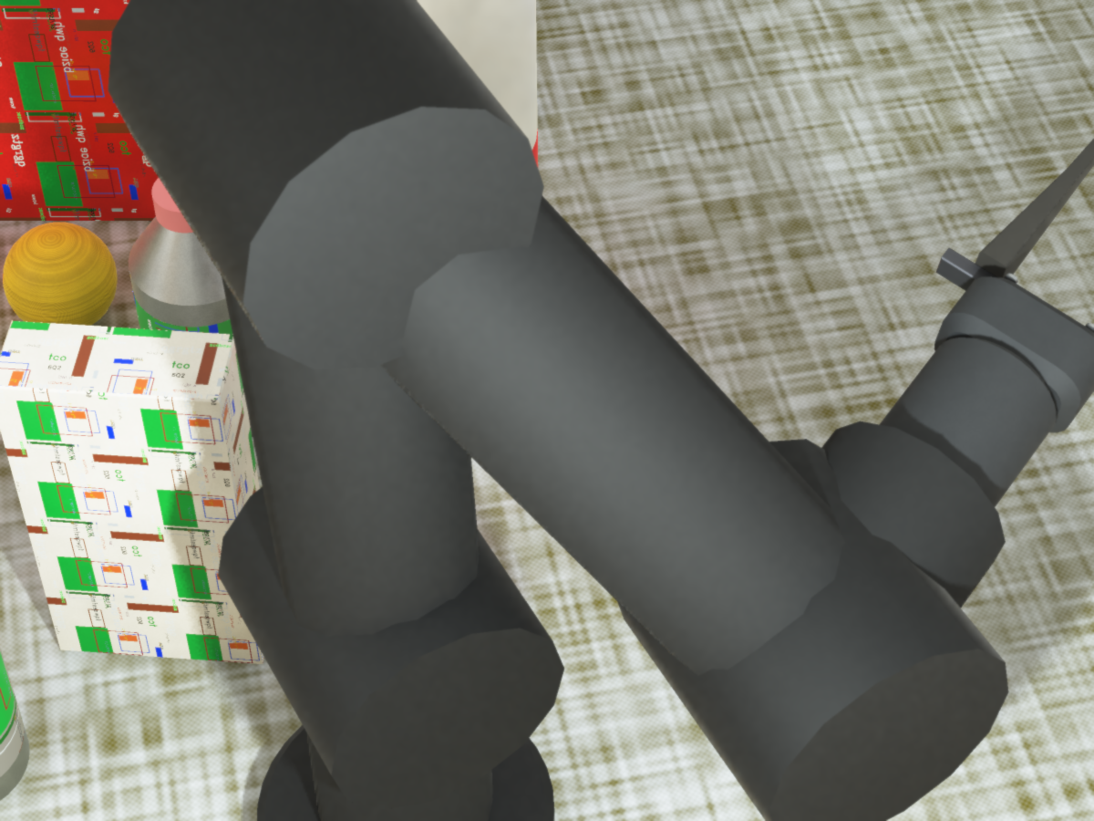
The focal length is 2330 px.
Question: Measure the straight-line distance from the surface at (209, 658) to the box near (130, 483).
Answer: approximately 4.8 in

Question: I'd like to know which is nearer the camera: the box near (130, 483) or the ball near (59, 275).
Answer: the box

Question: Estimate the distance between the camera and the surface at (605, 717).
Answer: approximately 40.7 in

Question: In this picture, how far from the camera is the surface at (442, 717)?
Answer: approximately 33.0 in

